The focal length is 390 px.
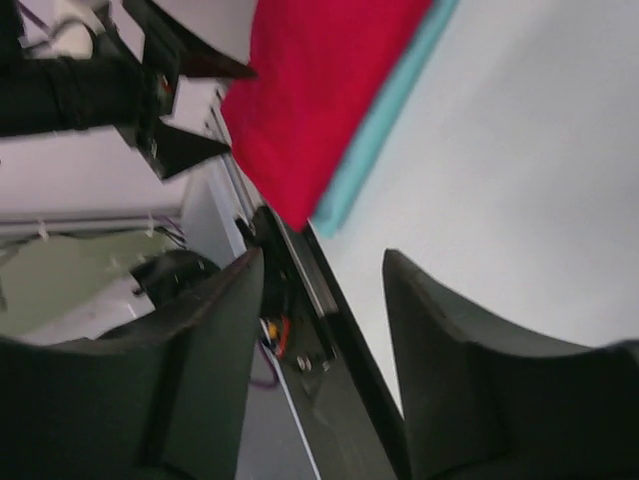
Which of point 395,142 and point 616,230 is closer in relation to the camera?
point 616,230

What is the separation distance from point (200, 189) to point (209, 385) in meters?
0.595

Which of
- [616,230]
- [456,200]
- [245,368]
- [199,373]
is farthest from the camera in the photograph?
[456,200]

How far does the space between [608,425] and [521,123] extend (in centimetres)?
22.6

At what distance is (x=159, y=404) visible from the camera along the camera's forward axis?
66mm

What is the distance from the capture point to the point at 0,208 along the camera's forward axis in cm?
54.1

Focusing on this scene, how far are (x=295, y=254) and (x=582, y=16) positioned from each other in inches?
12.07

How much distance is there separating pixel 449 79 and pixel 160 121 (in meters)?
0.236

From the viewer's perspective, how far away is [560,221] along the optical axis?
21.1 centimetres

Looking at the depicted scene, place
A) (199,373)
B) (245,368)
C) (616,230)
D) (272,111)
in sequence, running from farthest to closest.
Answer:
1. (272,111)
2. (616,230)
3. (245,368)
4. (199,373)

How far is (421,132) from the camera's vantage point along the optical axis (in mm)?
285

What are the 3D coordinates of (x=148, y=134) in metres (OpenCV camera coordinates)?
(-0.151, -0.093, 0.334)

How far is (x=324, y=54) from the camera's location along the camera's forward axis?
12.43 inches

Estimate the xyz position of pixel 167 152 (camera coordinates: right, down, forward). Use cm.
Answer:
(-14.5, -8.4, 36.1)

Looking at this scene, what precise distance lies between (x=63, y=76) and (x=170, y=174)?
116mm

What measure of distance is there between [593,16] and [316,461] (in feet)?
1.391

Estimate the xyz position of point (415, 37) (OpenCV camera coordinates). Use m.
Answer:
(0.065, -0.144, 0.273)

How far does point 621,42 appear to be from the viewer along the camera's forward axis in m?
0.188

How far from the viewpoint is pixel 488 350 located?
61 millimetres

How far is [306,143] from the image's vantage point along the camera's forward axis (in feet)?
1.135

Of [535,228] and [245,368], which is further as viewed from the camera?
[535,228]

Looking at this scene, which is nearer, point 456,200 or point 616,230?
point 616,230

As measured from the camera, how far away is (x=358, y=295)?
1.126 feet
